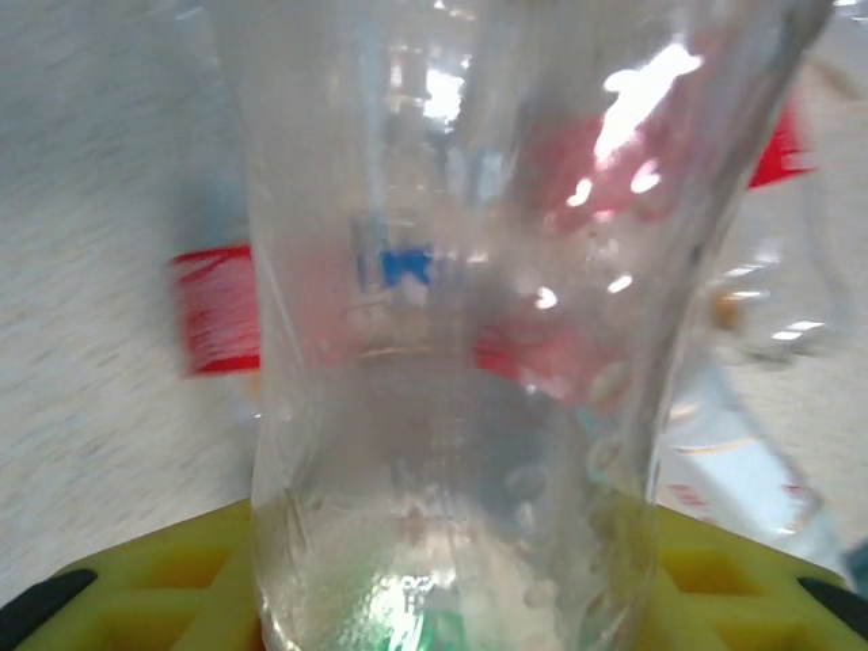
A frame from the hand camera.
Quick check: width of the red label at <214, 281>?
Answer: roughly 28 mm
How long is it, the red label at <214, 281>?
Answer: roughly 44 mm
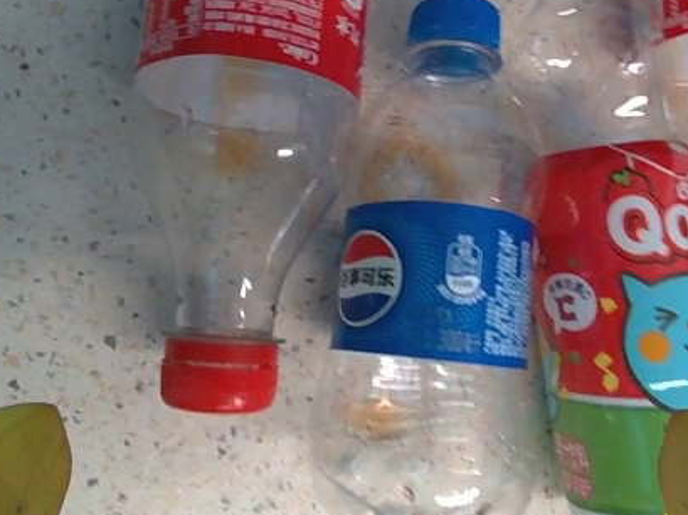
Quick check: width of the label at <438, 275>?
Answer: roughly 52 mm
